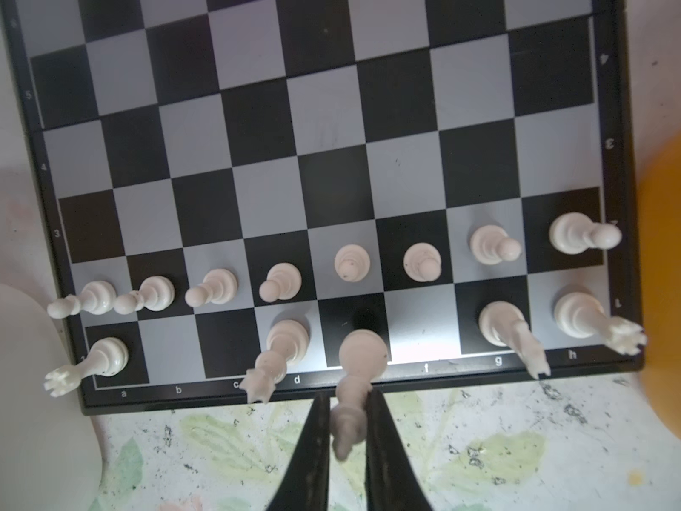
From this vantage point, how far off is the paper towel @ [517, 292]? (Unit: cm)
I don't see a paper towel.
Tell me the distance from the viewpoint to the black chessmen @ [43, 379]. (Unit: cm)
This photo doesn't show any black chessmen.
